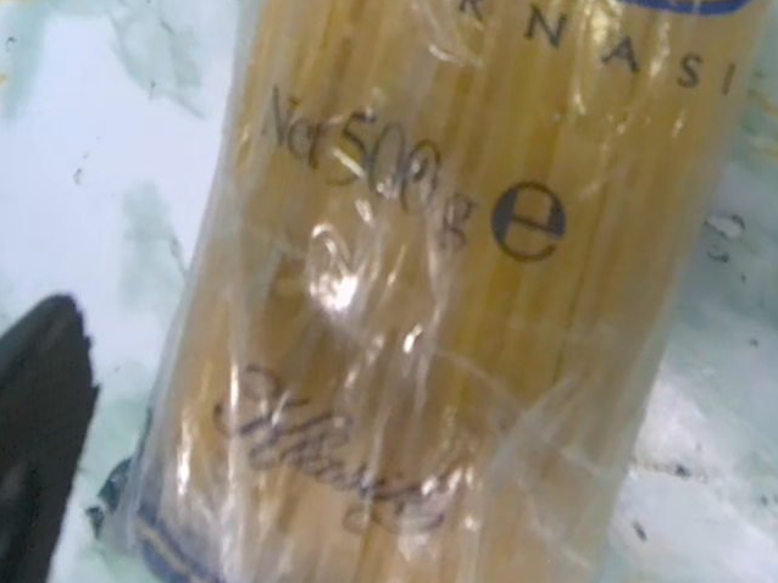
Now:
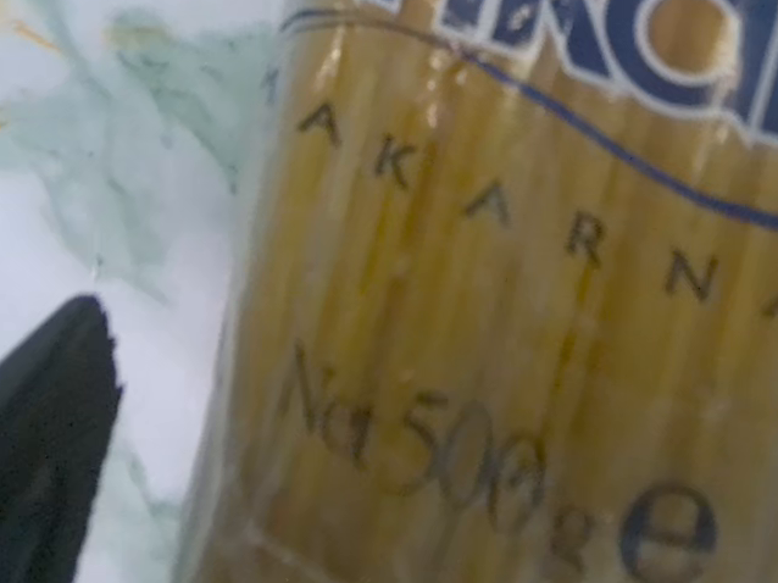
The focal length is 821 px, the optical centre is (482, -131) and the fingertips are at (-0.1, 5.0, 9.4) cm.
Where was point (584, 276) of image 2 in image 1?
[472, 28]
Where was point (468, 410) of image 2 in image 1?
[389, 125]
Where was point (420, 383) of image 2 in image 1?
[356, 106]
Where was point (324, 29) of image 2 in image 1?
out of view
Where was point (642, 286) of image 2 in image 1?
[511, 34]
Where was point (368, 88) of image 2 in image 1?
out of view
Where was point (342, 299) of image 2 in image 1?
[306, 51]
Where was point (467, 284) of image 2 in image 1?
[391, 33]
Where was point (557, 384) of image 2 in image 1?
[454, 108]
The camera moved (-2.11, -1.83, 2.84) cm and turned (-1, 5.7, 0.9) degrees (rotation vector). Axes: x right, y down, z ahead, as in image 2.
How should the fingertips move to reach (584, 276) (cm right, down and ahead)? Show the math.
Same point in image 1: (472, 28)
Lens distortion: small
With the camera's turn undone = (472, 28) rotated by (1, -5.7, -0.9) degrees = (393, 15)
Shift in y = 15 - 276 = -261 px
Pixels from centre = 15 - (-131) = 146 px
Depth = (focal length * move down - pixels from centre * move ahead) / shift = (821 * (-1.83) - 146 * 2.84) / (-261) = (-1502.43 - 414.64) / (-261) = -1917.07 / (-261) = 7.3 cm
Right of the camera ~ 0.9 cm
Down from the camera ~ 3.4 cm
From the fingertips = (right, down, depth) - fingertips = (0.9, 3.4, 7.3) - (-0.1, 5.0, 9.4) = (1.0, -1.6, -2.1) cm
Is that point where the fingertips would close? no
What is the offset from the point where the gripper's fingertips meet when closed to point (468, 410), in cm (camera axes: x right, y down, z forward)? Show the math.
Same point in image 1: (389, 125)
Lens distortion: small
With the camera's turn undone = (389, 125) rotated by (1, -5.7, -0.9) degrees = (310, 115)
Shift in y = 115 - 410 = -295 px
Pixels from centre = 115 - (-131) = 246 px
Depth = (focal length * move down - pixels from centre * move ahead) / shift = (821 * (-1.83) - 246 * 2.84) / (-295) = (-1502.43 - 698.64) / (-295) = -2201.07 / (-295) = 7.5 cm
Right of the camera ~ -0.1 cm
Down from the camera ~ 4.6 cm
From the fingertips = (right, down, depth) - fingertips = (-0.1, 4.6, 7.5) - (-0.1, 5.0, 9.4) = (0.0, -0.4, -1.9) cm
Is that point where the fingertips would close? maybe
